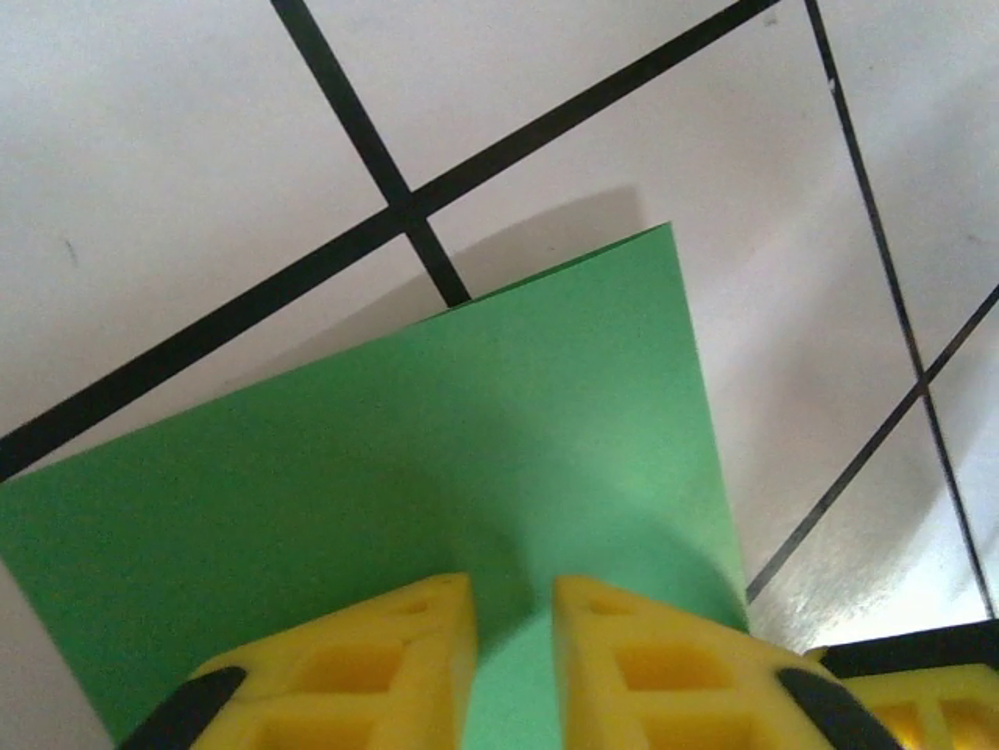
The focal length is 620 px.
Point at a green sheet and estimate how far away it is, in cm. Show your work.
Position in the image: (515, 441)
Edge pixels: (86, 691), (714, 445)
Size in pixels = sqrt((714 - 86)^2 + (691 - 445)^2) = 674 px
Physical size: about 9.9 cm
Distance = focal length * physical size / size in pixels = 620 * 9.9 / 674 = 9.1 cm
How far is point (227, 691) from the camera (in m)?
0.060
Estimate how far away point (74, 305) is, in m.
0.067
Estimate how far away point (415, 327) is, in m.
0.083
